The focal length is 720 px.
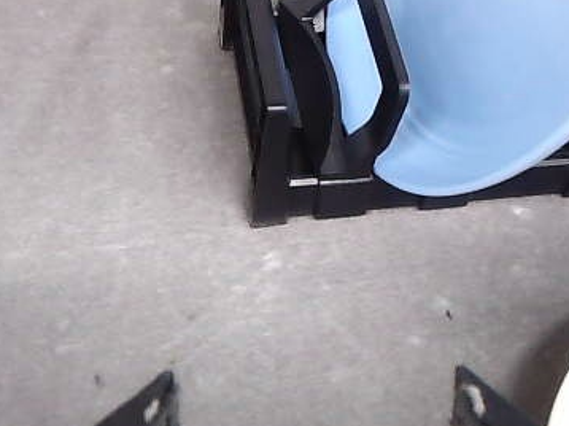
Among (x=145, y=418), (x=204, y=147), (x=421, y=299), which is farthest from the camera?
(x=204, y=147)

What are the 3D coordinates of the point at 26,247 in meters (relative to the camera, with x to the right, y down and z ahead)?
(-0.107, 0.014, 0.306)

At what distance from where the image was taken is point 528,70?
27.1 cm

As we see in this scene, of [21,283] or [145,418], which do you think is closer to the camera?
[145,418]

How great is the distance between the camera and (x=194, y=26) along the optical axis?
1.267 ft

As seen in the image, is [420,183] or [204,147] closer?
[420,183]

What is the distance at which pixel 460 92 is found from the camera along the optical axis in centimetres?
30.9

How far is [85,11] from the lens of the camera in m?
0.38

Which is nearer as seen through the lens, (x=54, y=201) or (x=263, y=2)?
(x=263, y=2)

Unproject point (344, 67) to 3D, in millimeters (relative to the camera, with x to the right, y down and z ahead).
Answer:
(29, -70, 348)

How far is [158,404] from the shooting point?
11.0cm

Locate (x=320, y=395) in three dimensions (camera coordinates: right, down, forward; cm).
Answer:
(1.4, 7.2, 28.6)

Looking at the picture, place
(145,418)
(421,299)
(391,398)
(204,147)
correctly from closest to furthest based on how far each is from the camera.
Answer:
(145,418), (391,398), (421,299), (204,147)

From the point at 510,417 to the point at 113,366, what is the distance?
20.6 cm

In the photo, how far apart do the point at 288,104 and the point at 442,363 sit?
126 millimetres

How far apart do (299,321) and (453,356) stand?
0.219ft

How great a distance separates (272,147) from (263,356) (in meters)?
0.09

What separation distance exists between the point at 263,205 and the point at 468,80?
0.10 metres

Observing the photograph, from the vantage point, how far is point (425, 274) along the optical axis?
1.053 feet

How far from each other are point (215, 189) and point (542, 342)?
6.31 inches

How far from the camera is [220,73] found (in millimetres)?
370

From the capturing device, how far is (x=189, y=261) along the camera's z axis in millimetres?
311

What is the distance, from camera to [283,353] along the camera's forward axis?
11.55 inches
